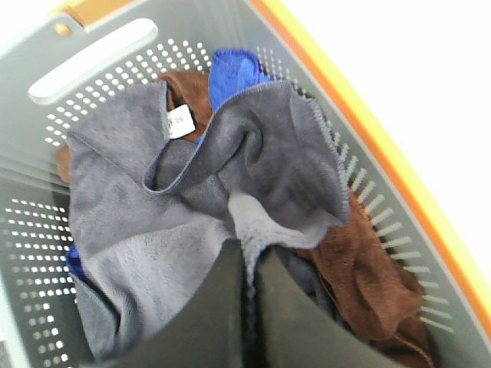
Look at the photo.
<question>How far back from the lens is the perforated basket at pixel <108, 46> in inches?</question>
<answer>11.9 inches</answer>
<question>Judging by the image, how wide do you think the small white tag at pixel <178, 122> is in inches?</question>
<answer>1.0 inches</answer>
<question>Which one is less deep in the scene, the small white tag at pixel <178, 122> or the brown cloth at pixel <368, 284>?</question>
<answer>the brown cloth</answer>
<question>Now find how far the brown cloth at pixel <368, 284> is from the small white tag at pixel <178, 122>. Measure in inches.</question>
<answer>8.4 inches</answer>
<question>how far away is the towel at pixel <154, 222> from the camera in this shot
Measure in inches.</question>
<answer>13.8 inches</answer>
